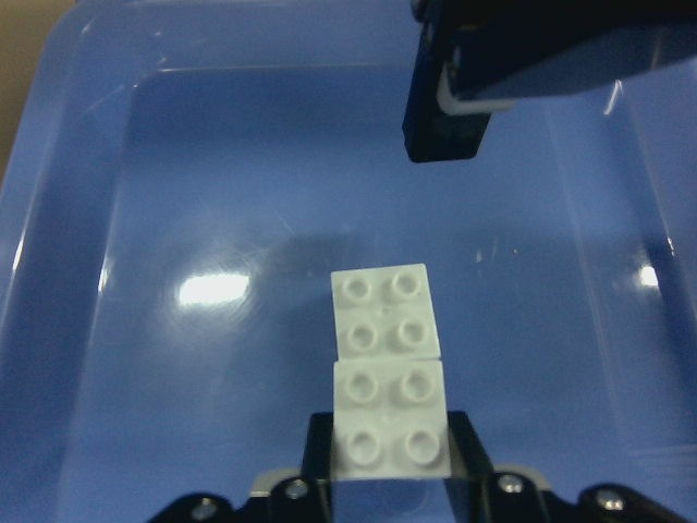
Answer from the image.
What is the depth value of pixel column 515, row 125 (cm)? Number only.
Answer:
21.6
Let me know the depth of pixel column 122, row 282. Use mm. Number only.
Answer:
188
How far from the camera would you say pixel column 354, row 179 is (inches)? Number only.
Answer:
8.1
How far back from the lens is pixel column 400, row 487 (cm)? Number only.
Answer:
16.2
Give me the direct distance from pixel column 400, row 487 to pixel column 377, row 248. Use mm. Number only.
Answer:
84
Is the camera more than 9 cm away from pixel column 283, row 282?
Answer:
Yes
